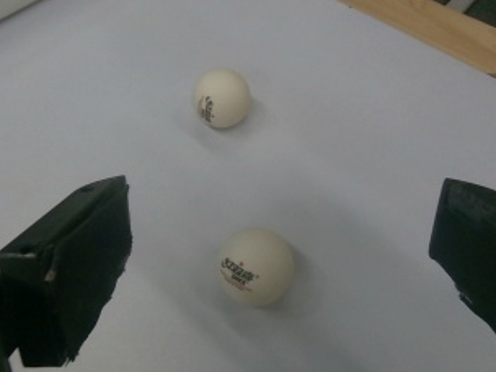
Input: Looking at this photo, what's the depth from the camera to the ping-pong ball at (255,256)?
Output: The estimated depth of the ping-pong ball at (255,256) from the camera is 0.172 meters.
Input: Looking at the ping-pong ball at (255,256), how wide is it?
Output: The width of the ping-pong ball at (255,256) is 0.038 meters.
